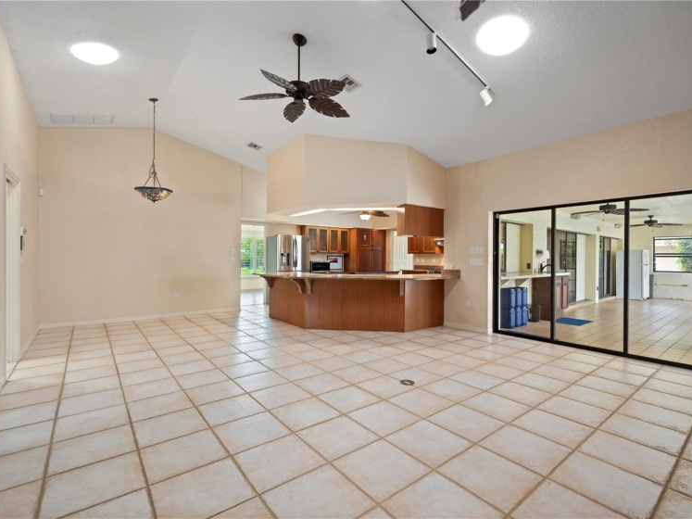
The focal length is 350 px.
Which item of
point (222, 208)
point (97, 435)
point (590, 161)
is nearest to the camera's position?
point (97, 435)

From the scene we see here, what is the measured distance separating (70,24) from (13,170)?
68.6 inches

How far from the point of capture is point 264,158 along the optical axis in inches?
286

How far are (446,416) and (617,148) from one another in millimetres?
3847

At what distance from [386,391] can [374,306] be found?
2654 millimetres

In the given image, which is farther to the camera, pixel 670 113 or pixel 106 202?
pixel 106 202

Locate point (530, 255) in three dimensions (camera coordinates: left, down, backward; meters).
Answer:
(-3.59, -0.08, -6.73)

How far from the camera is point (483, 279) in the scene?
5.63 meters

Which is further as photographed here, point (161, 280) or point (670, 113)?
point (161, 280)

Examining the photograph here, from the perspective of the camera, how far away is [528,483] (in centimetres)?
188

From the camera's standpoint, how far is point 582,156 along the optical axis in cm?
445

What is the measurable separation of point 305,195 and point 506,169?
124 inches

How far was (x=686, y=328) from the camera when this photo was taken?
5098mm

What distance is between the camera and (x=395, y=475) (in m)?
1.96

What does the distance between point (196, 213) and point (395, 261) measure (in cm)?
538

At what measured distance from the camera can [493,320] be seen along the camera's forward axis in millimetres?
5646

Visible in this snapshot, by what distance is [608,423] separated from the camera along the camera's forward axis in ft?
8.31

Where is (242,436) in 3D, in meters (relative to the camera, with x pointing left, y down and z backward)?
(0.70, 1.20, -2.42)

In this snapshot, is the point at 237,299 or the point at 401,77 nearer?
the point at 401,77

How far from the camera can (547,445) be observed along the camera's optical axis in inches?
88.5

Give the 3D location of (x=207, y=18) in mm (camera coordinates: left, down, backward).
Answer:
(1339, -2349, -3478)

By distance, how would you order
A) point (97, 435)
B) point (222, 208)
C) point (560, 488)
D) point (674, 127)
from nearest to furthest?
point (560, 488) → point (97, 435) → point (674, 127) → point (222, 208)

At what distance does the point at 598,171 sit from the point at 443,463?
13.5 ft
